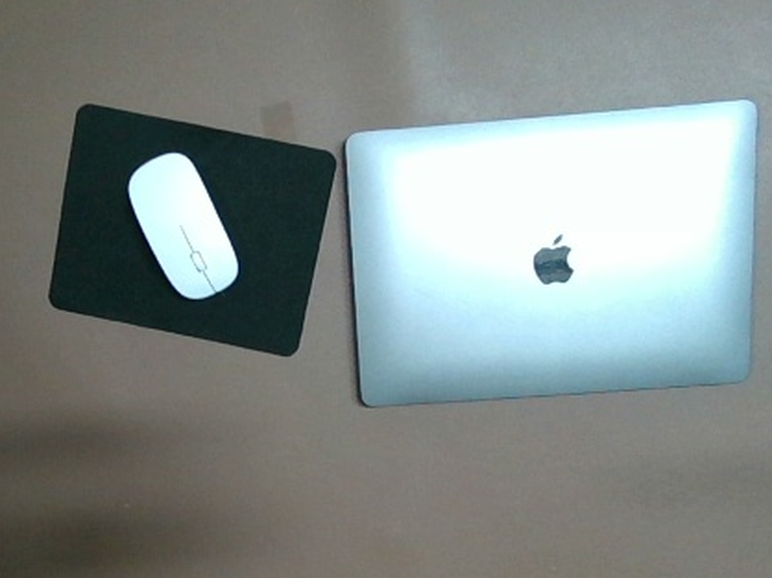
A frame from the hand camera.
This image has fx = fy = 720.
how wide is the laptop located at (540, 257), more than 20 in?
no
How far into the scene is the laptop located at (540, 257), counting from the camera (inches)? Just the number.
21
